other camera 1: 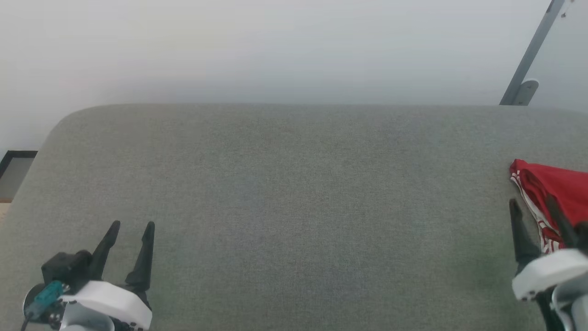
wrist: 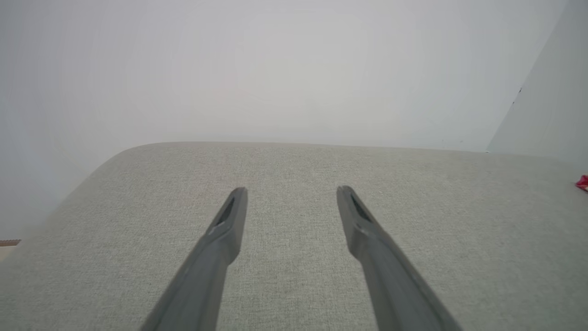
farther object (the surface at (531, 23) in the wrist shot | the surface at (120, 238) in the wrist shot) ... The surface at (531, 23) in the wrist shot
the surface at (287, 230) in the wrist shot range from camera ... 25.8 centimeters
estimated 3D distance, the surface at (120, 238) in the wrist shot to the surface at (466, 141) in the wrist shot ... 88.8 centimeters
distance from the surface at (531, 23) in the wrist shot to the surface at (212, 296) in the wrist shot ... 86.1 centimeters
